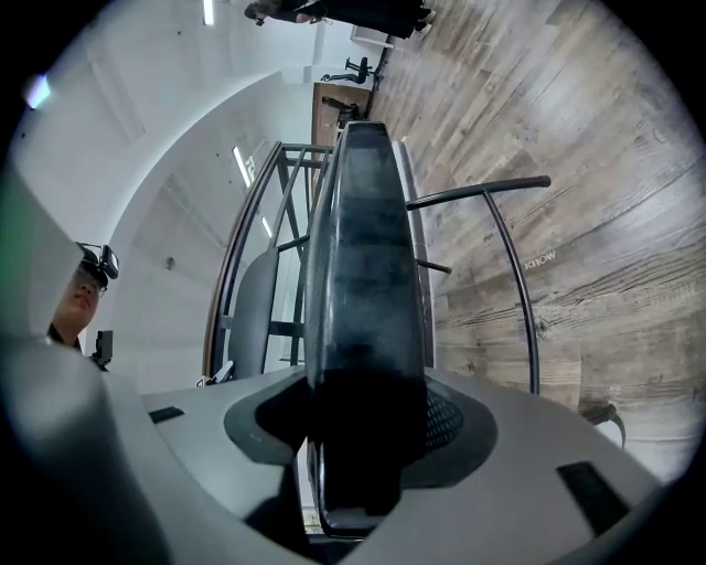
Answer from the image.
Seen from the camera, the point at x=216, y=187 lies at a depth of 3.00 m.
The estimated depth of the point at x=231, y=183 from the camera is 3.47 m.
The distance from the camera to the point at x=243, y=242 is 0.77 m.
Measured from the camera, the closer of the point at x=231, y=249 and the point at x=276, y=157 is the point at x=231, y=249.
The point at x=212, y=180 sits 2.79 m from the camera.
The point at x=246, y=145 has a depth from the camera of 3.21 m.
